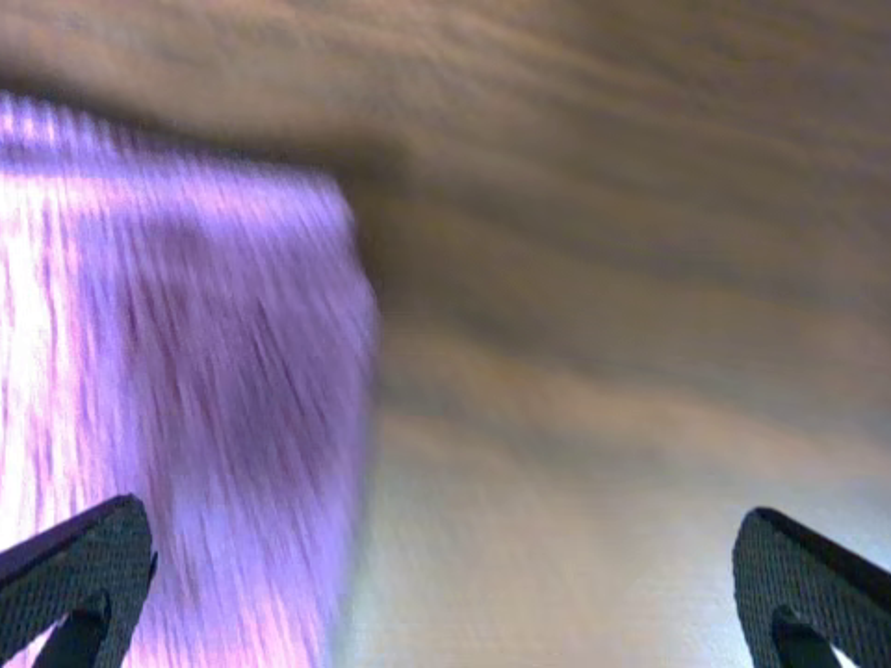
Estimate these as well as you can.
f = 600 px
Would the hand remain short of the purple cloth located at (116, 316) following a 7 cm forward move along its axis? no
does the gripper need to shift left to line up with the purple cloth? yes
